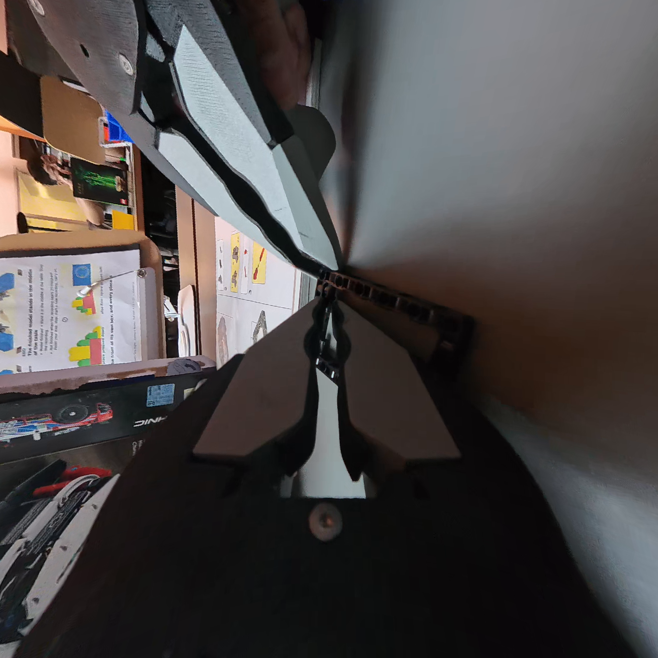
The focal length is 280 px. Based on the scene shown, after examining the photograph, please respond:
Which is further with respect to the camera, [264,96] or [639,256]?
[264,96]

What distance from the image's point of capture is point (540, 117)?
0.252 feet

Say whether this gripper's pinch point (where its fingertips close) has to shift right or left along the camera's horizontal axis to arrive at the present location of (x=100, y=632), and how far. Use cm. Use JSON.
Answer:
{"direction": "left", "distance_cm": 3.2}

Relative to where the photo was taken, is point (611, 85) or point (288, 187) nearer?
point (611, 85)

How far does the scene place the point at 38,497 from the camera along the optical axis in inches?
10.06

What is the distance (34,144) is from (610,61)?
755.9 cm

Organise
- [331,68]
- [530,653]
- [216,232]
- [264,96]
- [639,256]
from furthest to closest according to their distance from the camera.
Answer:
1. [216,232]
2. [331,68]
3. [264,96]
4. [639,256]
5. [530,653]

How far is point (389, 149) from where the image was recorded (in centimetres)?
11.9

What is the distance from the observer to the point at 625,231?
0.212 feet

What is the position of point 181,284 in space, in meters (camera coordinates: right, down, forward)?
(-0.303, -0.092, 0.566)

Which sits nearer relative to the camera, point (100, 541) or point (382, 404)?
point (100, 541)

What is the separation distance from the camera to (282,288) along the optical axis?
0.636 feet

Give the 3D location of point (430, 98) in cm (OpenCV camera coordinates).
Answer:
(3.8, -8.6, 10.3)

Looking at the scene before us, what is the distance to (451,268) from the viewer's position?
99mm

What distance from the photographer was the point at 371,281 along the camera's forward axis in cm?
13.0

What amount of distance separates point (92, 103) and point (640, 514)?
2.252 m

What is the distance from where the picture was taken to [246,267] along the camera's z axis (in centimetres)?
25.0

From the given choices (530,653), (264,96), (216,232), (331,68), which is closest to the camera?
(530,653)

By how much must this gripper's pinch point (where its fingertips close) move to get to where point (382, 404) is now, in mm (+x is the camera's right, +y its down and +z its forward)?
(15, 36, -75)

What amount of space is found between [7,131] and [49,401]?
7364 mm

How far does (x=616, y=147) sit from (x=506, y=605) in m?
0.097

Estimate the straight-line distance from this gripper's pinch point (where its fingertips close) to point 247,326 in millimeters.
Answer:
121

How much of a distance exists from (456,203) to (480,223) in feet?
0.040

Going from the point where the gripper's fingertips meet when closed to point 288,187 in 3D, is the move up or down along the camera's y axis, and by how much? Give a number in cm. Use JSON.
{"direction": "up", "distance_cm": 4.2}

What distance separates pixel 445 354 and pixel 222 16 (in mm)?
122

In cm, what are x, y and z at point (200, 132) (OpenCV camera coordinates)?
(-5.2, -8.0, 11.2)

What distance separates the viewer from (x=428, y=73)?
0.103 metres
